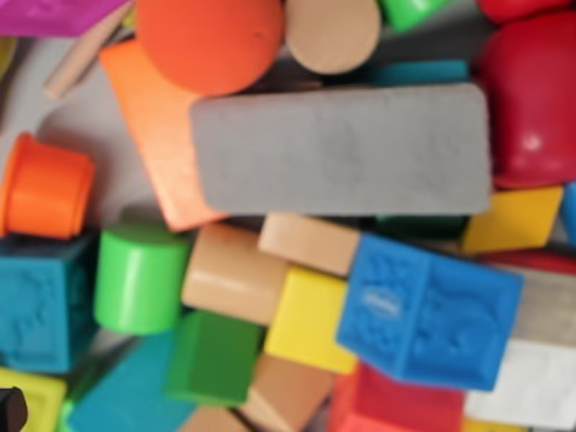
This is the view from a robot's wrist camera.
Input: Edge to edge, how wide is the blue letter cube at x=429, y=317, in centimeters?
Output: Around 5.2cm across.
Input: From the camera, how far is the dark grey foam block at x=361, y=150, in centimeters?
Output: I'd estimate 29.8cm.
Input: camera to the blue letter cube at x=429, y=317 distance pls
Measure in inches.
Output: Looks like 11.9in.
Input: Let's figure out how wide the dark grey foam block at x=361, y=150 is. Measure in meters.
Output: About 0.052m across.
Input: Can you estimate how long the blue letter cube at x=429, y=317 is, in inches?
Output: I'd put the blue letter cube at x=429, y=317 at 2.9in.
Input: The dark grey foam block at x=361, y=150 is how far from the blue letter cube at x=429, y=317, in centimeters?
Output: 7.4cm
